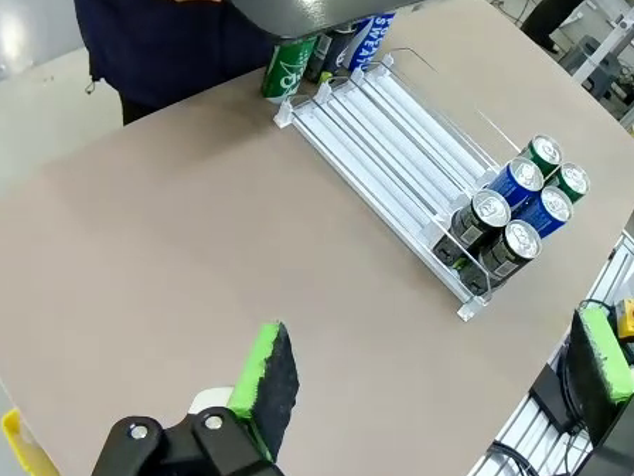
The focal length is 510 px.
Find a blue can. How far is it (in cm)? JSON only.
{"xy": [521, 180], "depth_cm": 61.6}
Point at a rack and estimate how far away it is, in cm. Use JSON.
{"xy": [416, 169], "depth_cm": 74.9}
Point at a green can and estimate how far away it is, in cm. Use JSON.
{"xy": [571, 177], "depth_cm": 66.4}
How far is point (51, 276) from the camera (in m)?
0.457
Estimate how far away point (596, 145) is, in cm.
101.2
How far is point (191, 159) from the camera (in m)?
0.609
